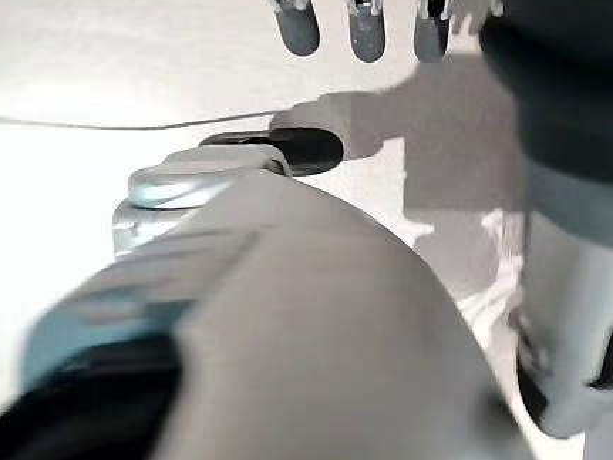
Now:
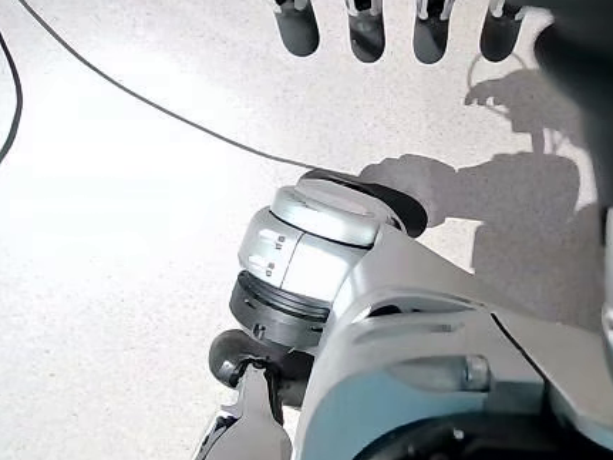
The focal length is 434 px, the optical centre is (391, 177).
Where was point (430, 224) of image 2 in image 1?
[349, 155]
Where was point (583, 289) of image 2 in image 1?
[510, 160]
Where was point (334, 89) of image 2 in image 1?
[195, 48]
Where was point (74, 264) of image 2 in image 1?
[1, 311]
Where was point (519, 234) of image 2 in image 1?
[435, 130]
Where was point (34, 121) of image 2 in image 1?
out of view
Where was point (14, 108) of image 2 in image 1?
out of view
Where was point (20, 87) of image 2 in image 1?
out of view
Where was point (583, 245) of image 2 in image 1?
[497, 119]
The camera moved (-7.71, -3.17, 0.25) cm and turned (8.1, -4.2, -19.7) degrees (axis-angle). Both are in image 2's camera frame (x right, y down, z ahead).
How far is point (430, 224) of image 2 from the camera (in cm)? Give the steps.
Match in image 1: (349, 155)
Lens distortion: small
Without the rotation = (349, 155) rotated by (-8.1, 4.2, 19.7) degrees = (380, 208)
Shift in x = 380 - 430 = -50 px
Pixels from centre = 380 - 391 = -11 px
Depth = (focal length * move right - pixels from centre * move ahead) / shift = (434 * (-7.71) - (-11) * 0.25) / (-50) = (-3346.14 - (-2.75)) / (-50) = -3343.39 / (-50) = 66.9 cm
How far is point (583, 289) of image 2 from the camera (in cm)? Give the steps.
Match in image 1: (510, 160)
Lens distortion: small
Without the rotation = (510, 160) rotated by (-8.1, 4.2, 19.7) degrees = (534, 269)
Shift in x = 534 - 583 = -49 px
Pixels from centre = 534 - 391 = 143 px
Depth = (focal length * move right - pixels from centre * move ahead) / shift = (434 * (-7.71) - 143 * 0.25) / (-49) = (-3346.14 - 35.75) / (-49) = -3381.89 / (-49) = 69.0 cm
